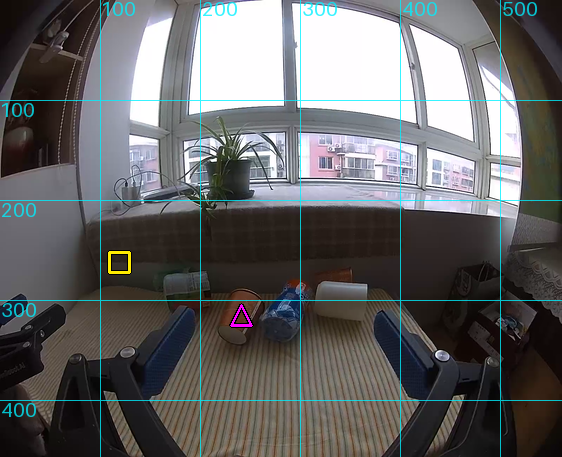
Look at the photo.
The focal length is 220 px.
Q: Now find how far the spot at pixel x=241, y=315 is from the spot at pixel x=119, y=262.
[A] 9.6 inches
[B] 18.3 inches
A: [B]
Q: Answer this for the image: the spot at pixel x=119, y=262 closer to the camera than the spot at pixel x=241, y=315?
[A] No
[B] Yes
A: [A]
